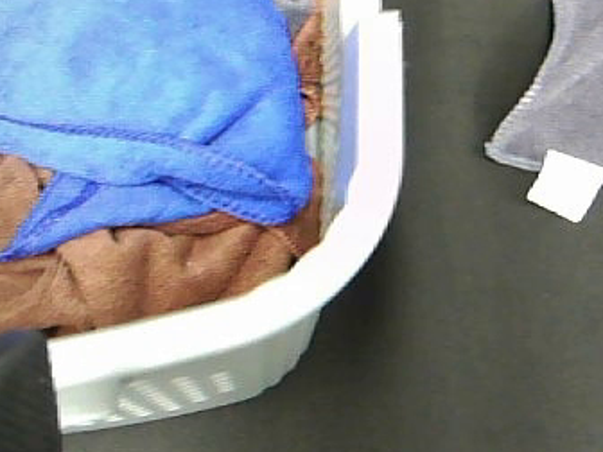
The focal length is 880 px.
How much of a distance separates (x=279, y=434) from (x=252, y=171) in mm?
108

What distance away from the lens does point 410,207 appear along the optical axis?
1.270ft

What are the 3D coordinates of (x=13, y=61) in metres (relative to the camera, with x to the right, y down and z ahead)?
(-0.113, -0.065, 0.350)

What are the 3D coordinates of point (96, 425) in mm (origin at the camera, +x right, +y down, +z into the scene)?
(-76, 74, 342)

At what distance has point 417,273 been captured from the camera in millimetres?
378

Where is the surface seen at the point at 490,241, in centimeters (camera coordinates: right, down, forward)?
(8.2, 0.7, 38.4)

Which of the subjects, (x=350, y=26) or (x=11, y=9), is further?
(x=11, y=9)

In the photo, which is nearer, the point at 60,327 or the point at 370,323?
the point at 60,327

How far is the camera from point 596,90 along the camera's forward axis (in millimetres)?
399

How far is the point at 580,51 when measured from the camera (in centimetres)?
40.2

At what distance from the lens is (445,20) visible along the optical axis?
0.416 metres

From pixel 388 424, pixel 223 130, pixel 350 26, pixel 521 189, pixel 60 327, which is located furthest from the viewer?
pixel 521 189

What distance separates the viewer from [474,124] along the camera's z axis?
40.0 centimetres

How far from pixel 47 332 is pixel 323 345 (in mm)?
113

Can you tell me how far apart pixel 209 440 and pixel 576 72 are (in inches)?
8.92

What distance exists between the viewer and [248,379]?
30.0 centimetres

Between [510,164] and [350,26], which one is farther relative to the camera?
[510,164]

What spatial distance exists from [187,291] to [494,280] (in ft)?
0.444

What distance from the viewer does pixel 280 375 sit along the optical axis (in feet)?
1.148

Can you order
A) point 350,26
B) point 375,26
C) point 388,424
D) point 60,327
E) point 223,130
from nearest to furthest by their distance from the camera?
point 375,26 < point 350,26 < point 60,327 < point 223,130 < point 388,424

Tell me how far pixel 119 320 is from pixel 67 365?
0.433ft

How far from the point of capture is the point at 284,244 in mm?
341

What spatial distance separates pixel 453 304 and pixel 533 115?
3.68 inches
